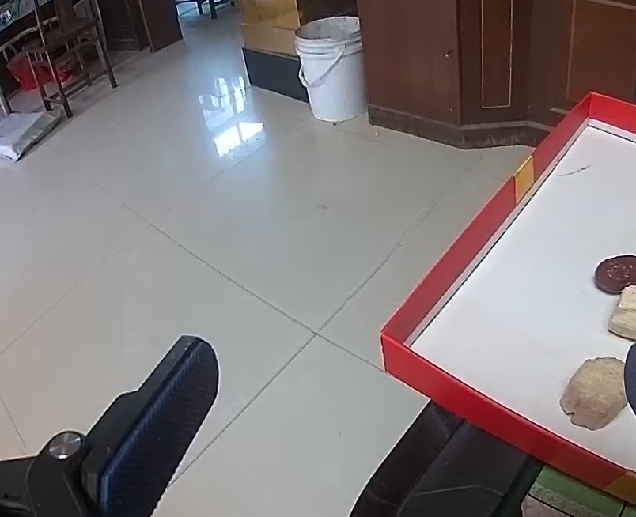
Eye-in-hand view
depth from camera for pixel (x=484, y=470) Around 179mm
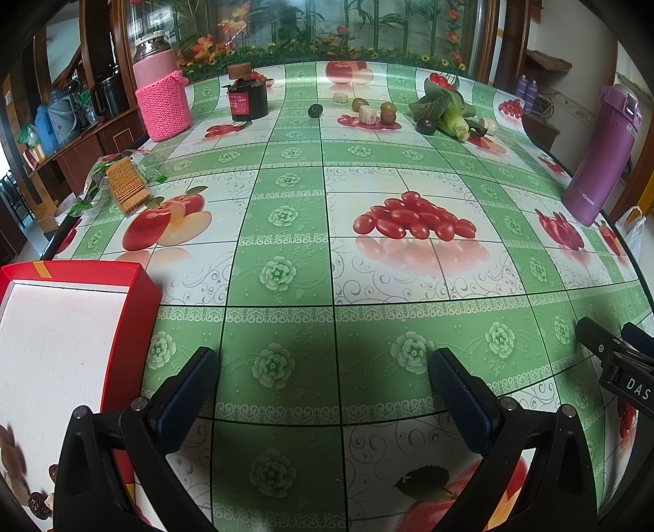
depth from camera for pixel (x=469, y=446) Around 60mm
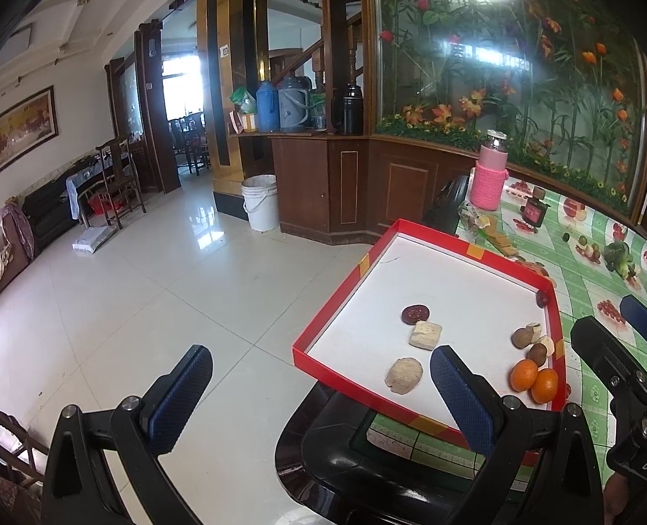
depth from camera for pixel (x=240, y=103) Around 1502mm
